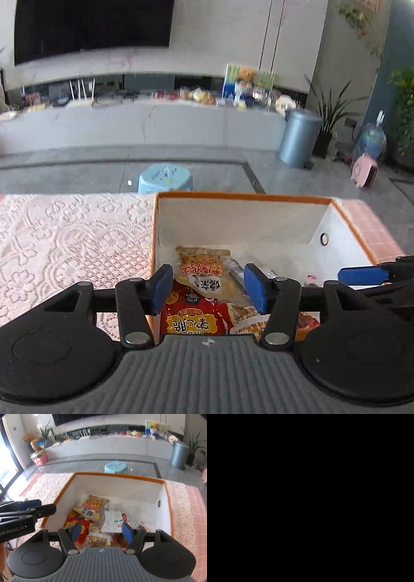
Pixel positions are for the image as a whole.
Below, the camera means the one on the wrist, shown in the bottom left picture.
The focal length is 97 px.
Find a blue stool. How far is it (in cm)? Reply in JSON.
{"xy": [116, 467], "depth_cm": 94.6}
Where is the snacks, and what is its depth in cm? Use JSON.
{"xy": [90, 512], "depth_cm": 30.7}
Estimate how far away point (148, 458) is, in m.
1.271
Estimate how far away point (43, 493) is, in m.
0.456
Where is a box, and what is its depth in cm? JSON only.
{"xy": [116, 486], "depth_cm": 30.5}
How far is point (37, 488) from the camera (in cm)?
50.1
